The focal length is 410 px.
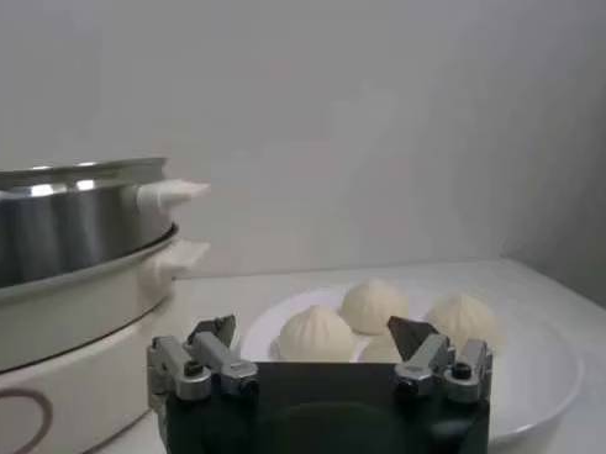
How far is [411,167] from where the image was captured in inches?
26.20

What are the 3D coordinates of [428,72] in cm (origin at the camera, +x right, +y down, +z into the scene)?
(19.0, -23.4, 62.3)

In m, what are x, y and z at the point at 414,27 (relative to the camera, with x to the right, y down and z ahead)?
(0.162, -0.292, 0.603)

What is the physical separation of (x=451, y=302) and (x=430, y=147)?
0.33 m

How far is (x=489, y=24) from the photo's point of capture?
607 millimetres

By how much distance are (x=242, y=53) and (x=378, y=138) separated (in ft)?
0.80

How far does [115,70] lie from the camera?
1.959 ft

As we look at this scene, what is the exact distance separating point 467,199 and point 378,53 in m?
0.27

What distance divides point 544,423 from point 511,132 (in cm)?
48.3

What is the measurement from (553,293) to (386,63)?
400 mm

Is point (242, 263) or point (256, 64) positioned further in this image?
point (242, 263)

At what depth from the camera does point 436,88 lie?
24.79 inches

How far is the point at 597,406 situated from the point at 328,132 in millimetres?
474

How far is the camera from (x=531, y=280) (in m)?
0.60

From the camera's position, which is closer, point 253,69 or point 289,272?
point 253,69

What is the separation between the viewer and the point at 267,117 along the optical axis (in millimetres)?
638

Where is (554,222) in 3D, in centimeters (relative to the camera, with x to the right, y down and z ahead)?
(42.3, -0.7, 69.3)

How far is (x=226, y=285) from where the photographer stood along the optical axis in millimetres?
680

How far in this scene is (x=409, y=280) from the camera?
63.7 cm

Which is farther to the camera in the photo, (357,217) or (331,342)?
(357,217)

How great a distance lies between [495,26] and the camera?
608 mm
